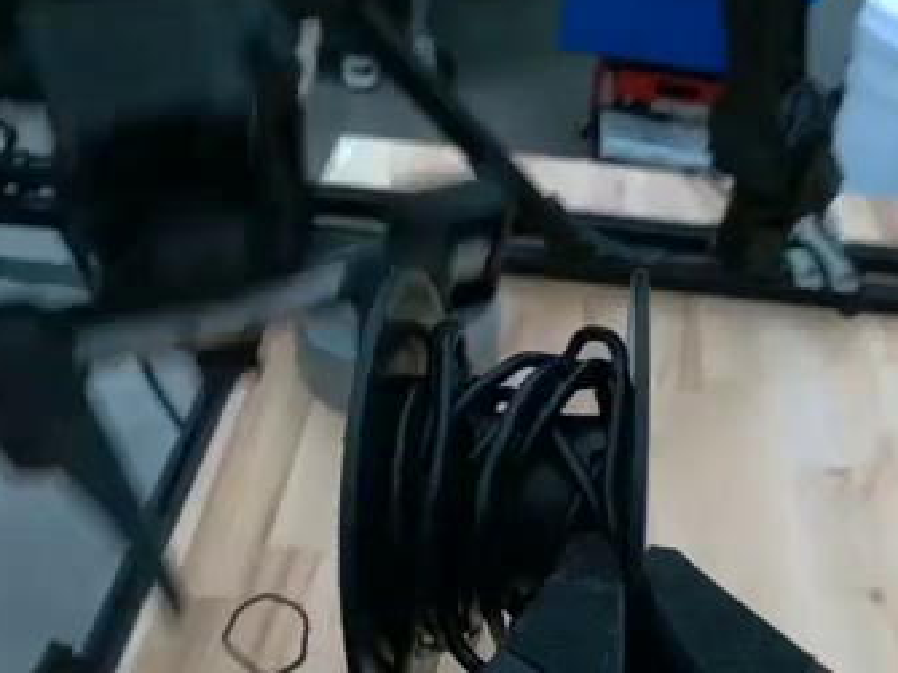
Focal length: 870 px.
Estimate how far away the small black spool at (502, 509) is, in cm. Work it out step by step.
True size: about 3.9 cm
Opposite edges: (341, 506), (644, 513)
Size in pixels = sqrt((644 - 341)^2 + (513 - 506)^2) = 303 px
Depth = focal length * true size / size in pixels = 870 * 3.9 / 303 = 11.2 cm
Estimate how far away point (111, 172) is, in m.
0.214
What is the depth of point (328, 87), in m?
2.408
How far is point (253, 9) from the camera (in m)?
0.205
